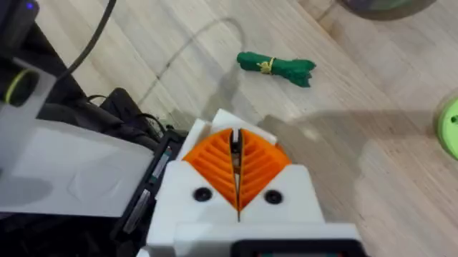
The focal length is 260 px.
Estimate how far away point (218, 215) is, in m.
0.109
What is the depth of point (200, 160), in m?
0.143
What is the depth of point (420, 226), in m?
0.316
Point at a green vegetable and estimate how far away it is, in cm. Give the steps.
Location: (275, 66)
Opposite edges: (238, 55), (311, 75)
Span in the image = √((311 − 238)² + (75 − 55)²) = 76 px
Physical span ≈ 10.1 cm
Distance from the camera = focal length × physical span ÷ span in the image = 260 × 10.1 ÷ 76 = 34.6 cm
